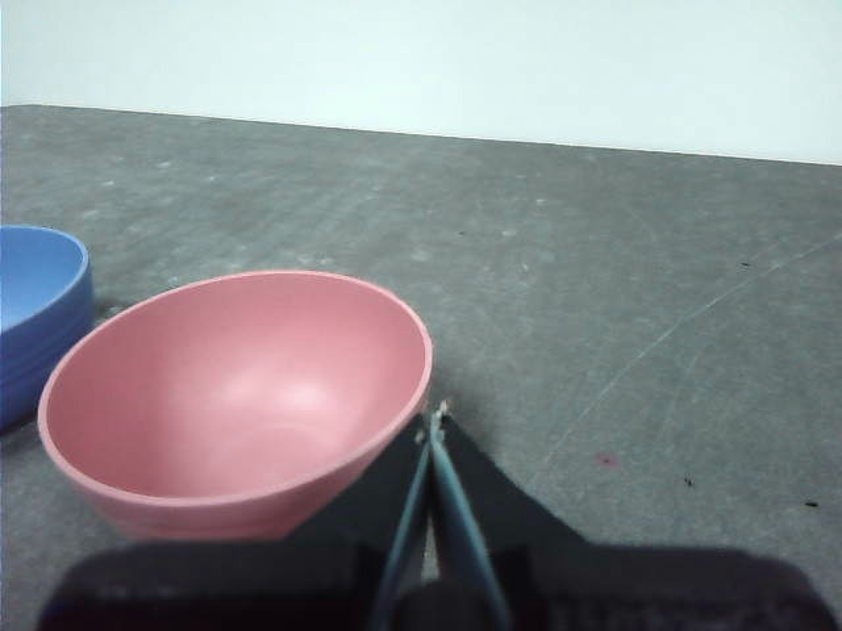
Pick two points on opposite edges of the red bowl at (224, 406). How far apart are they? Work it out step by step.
Actual size: about 14.0 cm
Edges: (39, 409), (423, 400)
Size in the image = sqrt((423 - 39)^2 + (409 - 400)^2) = 384 px
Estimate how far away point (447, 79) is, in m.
0.767
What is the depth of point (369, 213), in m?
0.567
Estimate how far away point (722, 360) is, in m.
0.365
